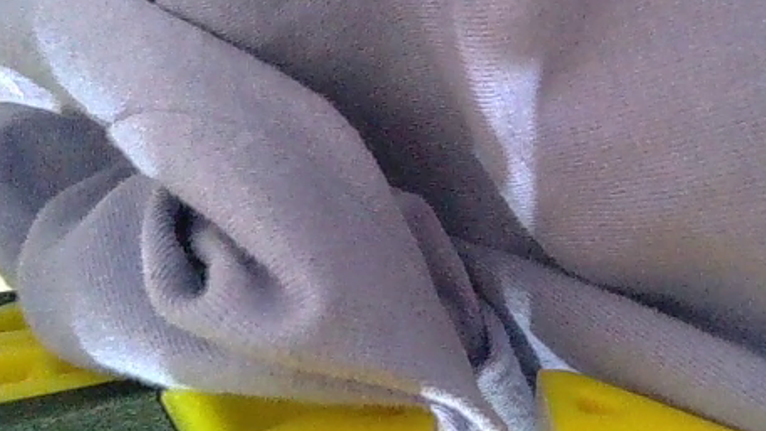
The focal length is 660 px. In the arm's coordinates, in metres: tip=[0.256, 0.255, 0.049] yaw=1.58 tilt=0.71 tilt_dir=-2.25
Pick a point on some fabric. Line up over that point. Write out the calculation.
Fabric: pixel (438, 146)
Going straight down, the gripper lands at: (490, 405)
Error right in the image ~ -0.009 m
Error up in the image ~ 0.036 m
Image right, in the arm's axes = (cos(yaw), sin(yaw)) = (cos(1.58), sin(1.58)) = (-0.009, 1.000)
Image up, in the arm's axes = (-sin(yaw), cos(yaw)) = (-1.000, -0.009)
Move = error right * image right + error up * image up = -0.009 * (-0.009, 1.000) + 0.036 * (-1.000, -0.009) = (-0.036, -0.009) m
New position = tip + move = (0.256, 0.255) + (-0.036, -0.009) = (0.220, 0.246) m
Length of the move = sqrt((-0.036)**2 + (-0.009)**2) = 0.037 m
Lined up before moving (within 0.02 m)? 0.037 >= 0.02, so no
